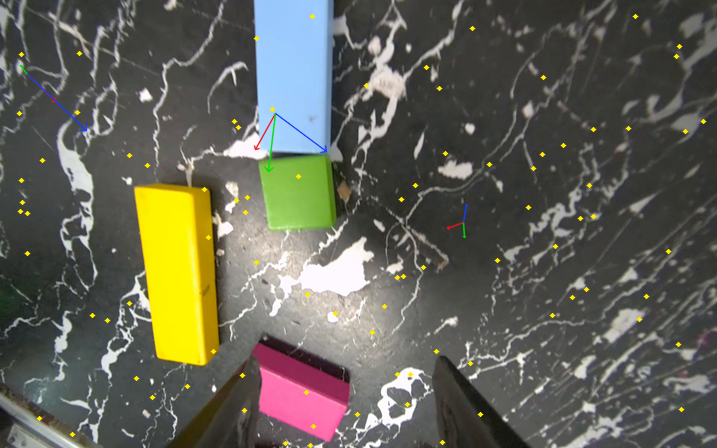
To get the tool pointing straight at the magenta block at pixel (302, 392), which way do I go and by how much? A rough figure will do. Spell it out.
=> Left: three centimetres, then down: five centimetres.
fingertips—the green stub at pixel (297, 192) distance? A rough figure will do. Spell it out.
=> Seven centimetres.
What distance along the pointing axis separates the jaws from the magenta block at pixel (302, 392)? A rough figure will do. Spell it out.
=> Two centimetres.
